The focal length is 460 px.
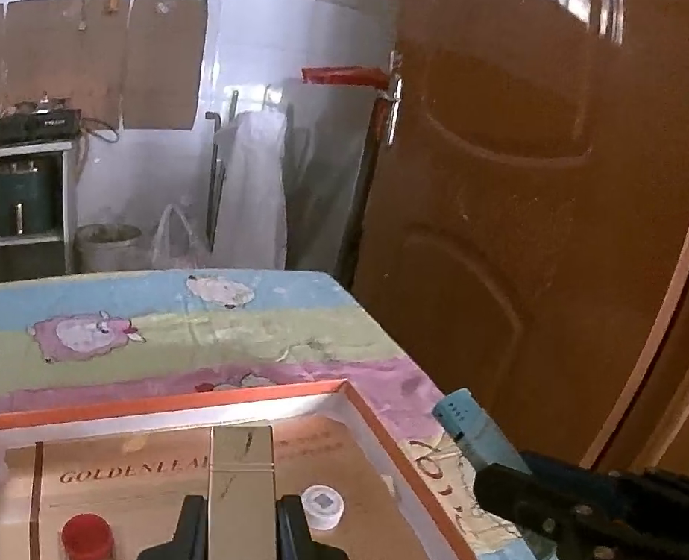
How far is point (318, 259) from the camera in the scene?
1.634 meters

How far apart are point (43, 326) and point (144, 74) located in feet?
5.691

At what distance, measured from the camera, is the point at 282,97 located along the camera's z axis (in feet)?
6.860

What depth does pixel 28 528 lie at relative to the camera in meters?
0.199

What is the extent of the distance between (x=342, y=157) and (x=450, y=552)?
55.73 inches

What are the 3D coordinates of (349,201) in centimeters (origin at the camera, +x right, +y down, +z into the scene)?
(2.2, -25.3, 147.2)

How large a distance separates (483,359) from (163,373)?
1.917 ft

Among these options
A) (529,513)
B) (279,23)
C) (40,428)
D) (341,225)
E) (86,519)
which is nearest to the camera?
(529,513)

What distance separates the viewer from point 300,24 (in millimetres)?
1991

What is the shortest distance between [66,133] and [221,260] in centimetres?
71.7

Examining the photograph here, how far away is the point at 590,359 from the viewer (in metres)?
0.579

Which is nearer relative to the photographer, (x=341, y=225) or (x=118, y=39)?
(x=341, y=225)

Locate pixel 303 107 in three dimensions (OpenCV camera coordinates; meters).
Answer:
(-0.156, -0.819, 2.057)

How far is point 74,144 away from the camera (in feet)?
4.434

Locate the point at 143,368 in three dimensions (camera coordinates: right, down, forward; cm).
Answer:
(-18.8, 8.0, 39.6)

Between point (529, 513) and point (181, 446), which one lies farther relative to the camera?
point (181, 446)

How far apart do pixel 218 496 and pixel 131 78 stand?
6.869ft

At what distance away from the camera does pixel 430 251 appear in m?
0.969

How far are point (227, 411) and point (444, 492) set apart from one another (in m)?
0.190

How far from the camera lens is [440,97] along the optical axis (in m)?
0.927

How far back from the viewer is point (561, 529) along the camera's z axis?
0.125 metres

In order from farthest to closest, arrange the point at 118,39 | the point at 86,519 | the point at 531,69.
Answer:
the point at 118,39 > the point at 531,69 > the point at 86,519
